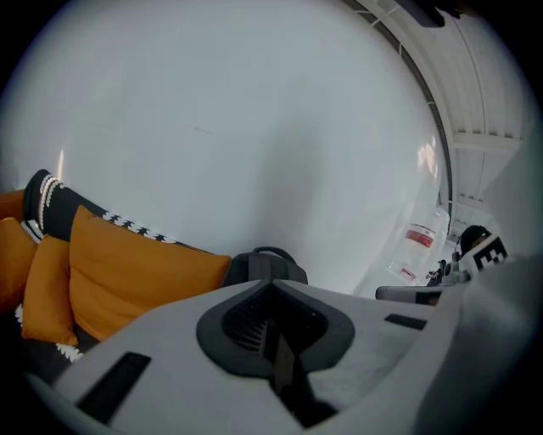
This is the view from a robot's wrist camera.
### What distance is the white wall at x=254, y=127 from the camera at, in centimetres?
33.5 cm

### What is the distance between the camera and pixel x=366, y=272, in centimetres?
72.9 cm

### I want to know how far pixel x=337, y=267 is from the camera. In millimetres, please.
605 mm

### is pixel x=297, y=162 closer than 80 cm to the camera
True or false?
true

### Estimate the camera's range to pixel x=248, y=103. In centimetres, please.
30.6 cm

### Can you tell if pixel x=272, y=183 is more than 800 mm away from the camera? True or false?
false

